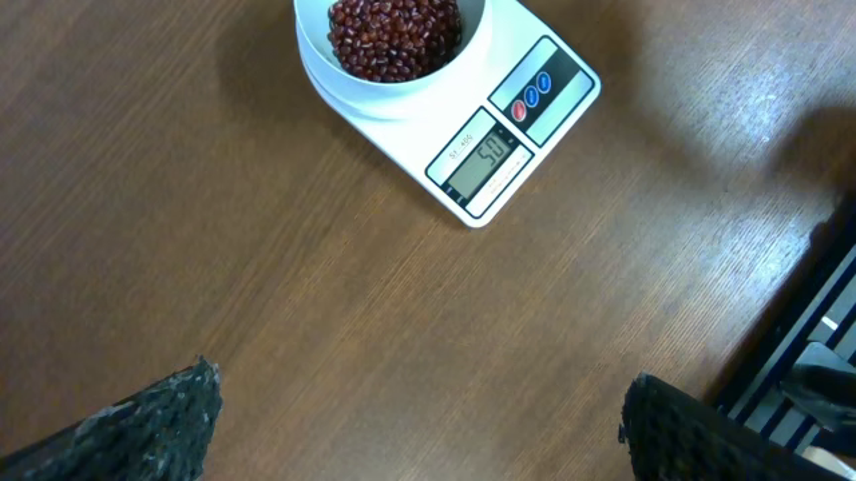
How far in front of the end effector tip, along its axis, is the white bowl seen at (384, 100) (m)? A rough figure will do. Answer in a sentence.

Depth-wise, along the approach, the white bowl lies in front of the fingers by 0.25 metres.

What's the left-right separation from the fingertips to the display seen at (483, 162) (m)? A rough figure will do. Answer in a sentence.

The left/right displacement of the display seen at (483, 162) relative to the tool tip is 0.04 metres right.

0.56 metres forward along the gripper axis — would that still leave it short of the display seen at (483, 162)? (Y/N)

N

